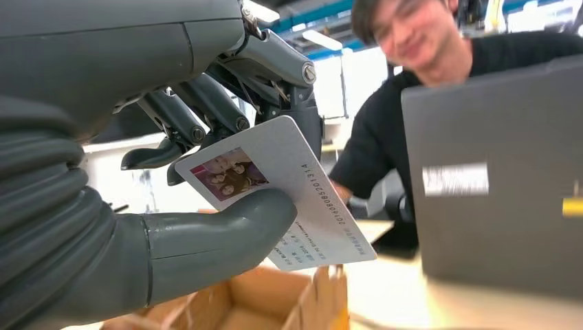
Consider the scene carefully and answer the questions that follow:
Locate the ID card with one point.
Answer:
[308, 205]

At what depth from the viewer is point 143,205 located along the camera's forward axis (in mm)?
928
